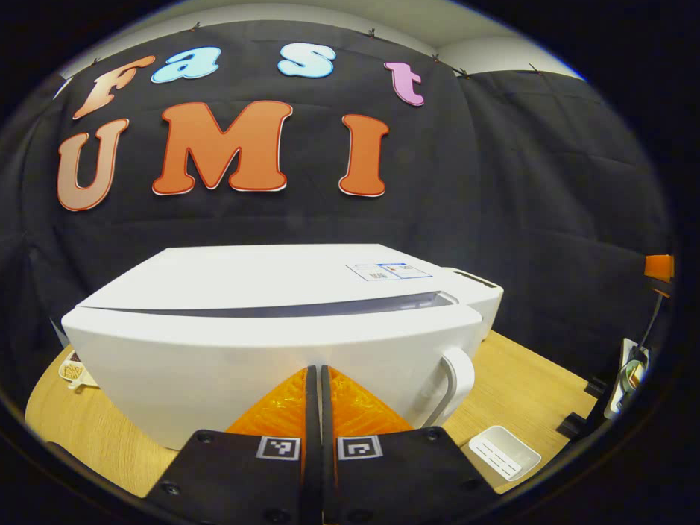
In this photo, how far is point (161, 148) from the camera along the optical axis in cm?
40.7

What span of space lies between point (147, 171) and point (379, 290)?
64.9 centimetres

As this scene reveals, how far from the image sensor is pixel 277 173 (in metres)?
0.573

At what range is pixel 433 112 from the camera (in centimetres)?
77.3

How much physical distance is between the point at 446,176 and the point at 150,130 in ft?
3.372

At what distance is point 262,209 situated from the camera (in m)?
0.579

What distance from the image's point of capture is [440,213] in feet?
2.840

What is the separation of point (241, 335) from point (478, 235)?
1097 millimetres

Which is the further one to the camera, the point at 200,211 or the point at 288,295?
the point at 200,211

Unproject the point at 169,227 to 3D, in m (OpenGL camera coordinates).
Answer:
(-0.456, 0.110, -0.478)

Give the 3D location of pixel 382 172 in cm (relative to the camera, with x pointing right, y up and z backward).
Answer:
(11.2, 32.8, -72.1)

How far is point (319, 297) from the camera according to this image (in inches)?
6.87

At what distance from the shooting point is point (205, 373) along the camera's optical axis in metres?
0.106

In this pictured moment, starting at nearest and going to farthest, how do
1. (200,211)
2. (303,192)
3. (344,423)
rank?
(344,423), (200,211), (303,192)

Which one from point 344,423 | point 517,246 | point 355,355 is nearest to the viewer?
point 344,423

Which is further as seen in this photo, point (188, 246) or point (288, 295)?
point (188, 246)

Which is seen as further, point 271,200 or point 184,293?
point 271,200

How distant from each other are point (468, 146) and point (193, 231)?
1142 millimetres

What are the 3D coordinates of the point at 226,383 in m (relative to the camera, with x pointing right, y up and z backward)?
(-0.071, -0.084, -0.113)

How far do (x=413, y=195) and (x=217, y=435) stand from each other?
860mm

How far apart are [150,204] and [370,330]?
2.097ft

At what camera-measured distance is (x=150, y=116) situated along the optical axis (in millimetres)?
356

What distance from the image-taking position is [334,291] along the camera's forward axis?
0.191 meters
